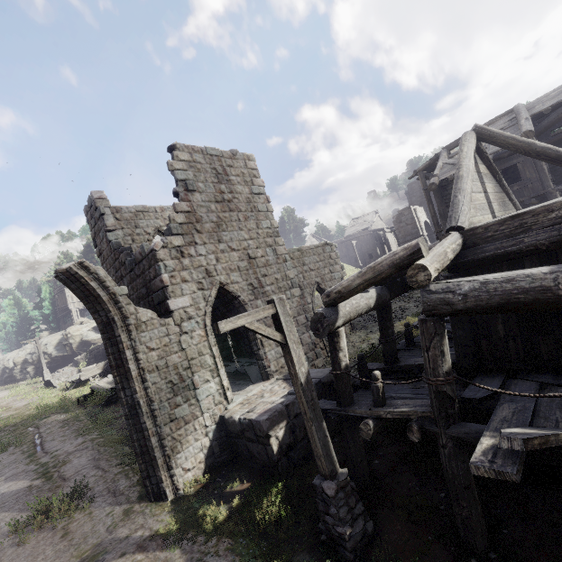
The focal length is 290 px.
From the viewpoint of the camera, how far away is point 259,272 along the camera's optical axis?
39.4ft

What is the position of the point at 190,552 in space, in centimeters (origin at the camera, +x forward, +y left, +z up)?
(595, 186, -556)

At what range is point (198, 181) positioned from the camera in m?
11.1

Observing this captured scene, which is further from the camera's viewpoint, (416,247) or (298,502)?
(298,502)

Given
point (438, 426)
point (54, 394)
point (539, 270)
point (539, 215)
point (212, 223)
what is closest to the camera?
point (539, 270)

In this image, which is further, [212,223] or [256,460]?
[212,223]

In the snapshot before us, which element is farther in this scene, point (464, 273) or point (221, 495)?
point (221, 495)

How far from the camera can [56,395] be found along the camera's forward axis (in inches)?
890

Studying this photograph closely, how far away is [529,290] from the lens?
3798mm

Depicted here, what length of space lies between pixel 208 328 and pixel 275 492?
5057 millimetres

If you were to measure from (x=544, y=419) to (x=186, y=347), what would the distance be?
8.39 metres

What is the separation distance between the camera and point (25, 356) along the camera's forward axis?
3672cm

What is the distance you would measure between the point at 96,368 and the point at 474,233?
2807 cm

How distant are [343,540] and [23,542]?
26.9 feet

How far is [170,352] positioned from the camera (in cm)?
883

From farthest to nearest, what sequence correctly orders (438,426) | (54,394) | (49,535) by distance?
(54,394), (49,535), (438,426)

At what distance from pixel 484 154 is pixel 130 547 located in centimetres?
1524

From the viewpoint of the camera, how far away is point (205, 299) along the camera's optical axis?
32.9 feet

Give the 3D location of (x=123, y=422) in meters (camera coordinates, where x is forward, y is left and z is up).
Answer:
(14.01, 7.69, -6.87)

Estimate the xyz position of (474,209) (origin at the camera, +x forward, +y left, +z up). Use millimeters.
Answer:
(8356, -5576, 2062)

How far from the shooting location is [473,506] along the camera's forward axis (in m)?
4.77

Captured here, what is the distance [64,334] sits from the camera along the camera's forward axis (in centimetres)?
3472

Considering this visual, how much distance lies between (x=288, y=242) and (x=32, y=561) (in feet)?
225
